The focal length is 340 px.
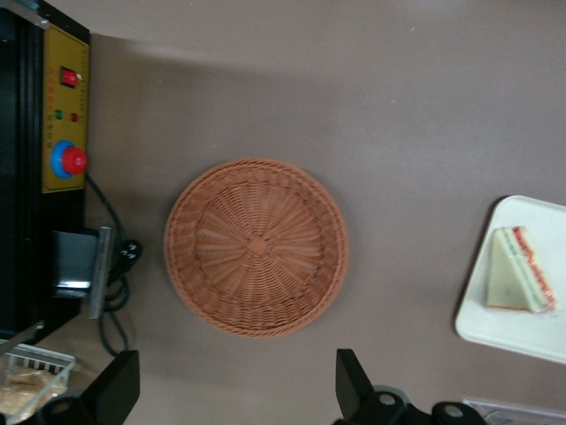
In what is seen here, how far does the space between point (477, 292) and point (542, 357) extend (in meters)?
0.170

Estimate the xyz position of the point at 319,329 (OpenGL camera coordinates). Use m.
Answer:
(0.061, -0.200, -0.609)

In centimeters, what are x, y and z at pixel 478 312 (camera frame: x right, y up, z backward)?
(33.6, -16.5, -59.2)

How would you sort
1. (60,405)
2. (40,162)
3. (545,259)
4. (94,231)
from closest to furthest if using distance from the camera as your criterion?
(60,405) < (40,162) < (94,231) < (545,259)

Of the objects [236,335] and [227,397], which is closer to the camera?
[236,335]

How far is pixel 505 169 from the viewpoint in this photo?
0.558m

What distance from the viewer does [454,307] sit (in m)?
0.597

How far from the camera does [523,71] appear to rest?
53.5 cm

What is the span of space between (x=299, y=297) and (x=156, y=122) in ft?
1.224

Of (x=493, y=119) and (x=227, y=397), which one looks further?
(x=227, y=397)

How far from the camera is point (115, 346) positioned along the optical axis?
0.625 meters

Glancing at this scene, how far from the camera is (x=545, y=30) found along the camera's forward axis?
52.6cm

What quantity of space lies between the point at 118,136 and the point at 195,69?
16.9 centimetres

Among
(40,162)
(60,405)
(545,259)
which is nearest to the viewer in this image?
(60,405)

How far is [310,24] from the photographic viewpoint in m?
0.535

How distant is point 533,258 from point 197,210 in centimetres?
53.9

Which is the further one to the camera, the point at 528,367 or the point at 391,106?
the point at 528,367

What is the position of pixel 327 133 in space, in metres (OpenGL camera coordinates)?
(0.069, 0.136, -0.557)

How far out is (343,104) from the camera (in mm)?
550

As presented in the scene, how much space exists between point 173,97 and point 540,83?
0.584 m

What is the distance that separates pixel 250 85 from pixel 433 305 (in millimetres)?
484

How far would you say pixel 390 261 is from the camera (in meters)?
0.587

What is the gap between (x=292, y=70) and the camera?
54.5cm
